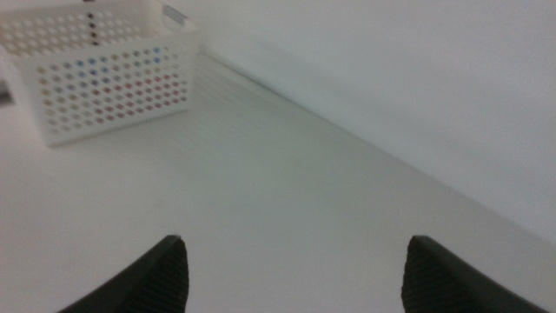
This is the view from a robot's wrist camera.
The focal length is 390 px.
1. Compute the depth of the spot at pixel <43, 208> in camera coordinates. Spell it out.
forty-eight centimetres
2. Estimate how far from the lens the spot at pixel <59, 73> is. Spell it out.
fifty centimetres
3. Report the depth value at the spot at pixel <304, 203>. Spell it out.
fifty-four centimetres
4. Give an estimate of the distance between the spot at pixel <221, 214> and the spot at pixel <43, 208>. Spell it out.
twenty-one centimetres
